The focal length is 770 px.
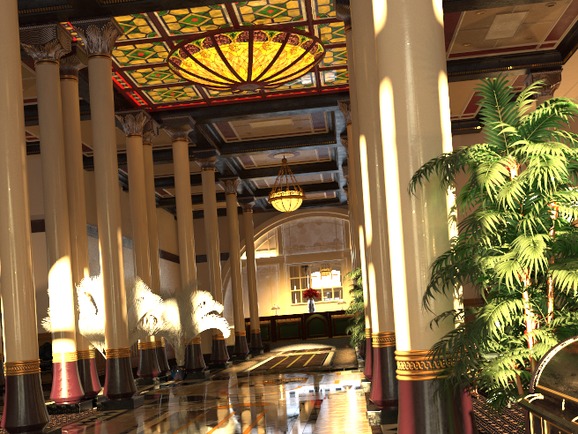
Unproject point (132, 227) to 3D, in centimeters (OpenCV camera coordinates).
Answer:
(-335, 23, 1655)

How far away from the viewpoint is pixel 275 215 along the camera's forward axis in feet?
111

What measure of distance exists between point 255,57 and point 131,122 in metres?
4.04

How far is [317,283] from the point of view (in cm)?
3310

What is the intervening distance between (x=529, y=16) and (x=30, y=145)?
12399mm

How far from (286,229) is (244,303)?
3654mm

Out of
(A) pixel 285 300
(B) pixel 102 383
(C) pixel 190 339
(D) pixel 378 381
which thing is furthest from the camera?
(A) pixel 285 300

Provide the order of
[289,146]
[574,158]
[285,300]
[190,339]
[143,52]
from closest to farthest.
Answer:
[574,158], [143,52], [190,339], [289,146], [285,300]

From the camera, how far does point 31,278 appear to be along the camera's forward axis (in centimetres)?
824

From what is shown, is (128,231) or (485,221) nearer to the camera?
(485,221)

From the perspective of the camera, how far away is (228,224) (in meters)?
24.9

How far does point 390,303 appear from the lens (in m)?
7.75

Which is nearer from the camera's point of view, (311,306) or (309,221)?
(311,306)

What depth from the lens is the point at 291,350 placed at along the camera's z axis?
28619 millimetres

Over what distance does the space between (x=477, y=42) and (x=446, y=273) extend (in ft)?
41.9

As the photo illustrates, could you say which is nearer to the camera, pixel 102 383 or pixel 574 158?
pixel 574 158

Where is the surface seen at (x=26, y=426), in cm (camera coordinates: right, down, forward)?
(-272, 219, 784)

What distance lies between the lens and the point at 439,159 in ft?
11.9

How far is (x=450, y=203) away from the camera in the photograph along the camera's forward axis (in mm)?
3832

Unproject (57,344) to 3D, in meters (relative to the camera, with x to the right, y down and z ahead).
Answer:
(-3.47, 1.93, 11.46)

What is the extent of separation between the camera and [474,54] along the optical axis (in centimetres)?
1601

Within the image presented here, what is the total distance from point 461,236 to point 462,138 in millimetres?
19034

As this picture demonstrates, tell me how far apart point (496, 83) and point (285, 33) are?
10611 millimetres
